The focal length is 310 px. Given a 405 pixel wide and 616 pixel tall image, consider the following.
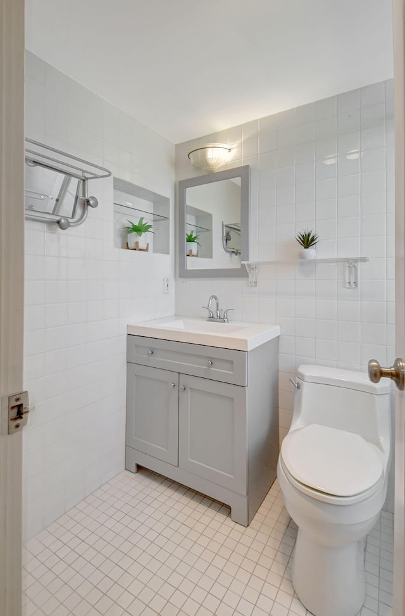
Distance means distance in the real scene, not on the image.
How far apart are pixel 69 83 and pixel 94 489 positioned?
219cm

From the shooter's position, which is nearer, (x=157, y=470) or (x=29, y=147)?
(x=29, y=147)

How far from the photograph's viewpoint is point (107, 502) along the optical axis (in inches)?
66.1

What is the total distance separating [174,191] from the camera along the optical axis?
2.36 metres

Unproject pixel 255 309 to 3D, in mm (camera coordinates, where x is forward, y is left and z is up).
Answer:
(2039, -347, -12)

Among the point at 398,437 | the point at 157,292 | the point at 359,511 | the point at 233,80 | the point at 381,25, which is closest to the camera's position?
the point at 398,437

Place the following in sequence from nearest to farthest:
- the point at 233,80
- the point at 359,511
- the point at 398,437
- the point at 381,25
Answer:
the point at 398,437 < the point at 359,511 < the point at 381,25 < the point at 233,80

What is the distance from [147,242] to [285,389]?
134cm

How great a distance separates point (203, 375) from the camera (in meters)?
1.64

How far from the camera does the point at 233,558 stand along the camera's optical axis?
1337mm

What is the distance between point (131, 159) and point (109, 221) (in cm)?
47

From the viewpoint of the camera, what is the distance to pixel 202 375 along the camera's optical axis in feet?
5.38

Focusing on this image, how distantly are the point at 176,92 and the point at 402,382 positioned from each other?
6.00 feet

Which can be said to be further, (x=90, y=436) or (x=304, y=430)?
(x=90, y=436)

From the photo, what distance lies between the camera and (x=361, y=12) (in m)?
1.22

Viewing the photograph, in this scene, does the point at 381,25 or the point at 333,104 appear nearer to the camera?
the point at 381,25

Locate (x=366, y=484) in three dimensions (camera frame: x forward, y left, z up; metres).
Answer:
(1.09, -0.58, -0.62)

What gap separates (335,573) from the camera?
1.11 m

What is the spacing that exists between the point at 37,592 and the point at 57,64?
2281 mm

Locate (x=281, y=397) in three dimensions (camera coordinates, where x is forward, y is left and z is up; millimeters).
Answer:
(1930, -490, -559)

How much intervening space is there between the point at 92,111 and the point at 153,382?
1564 mm

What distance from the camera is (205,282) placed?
2252 millimetres

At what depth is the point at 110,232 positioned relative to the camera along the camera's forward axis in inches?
72.1
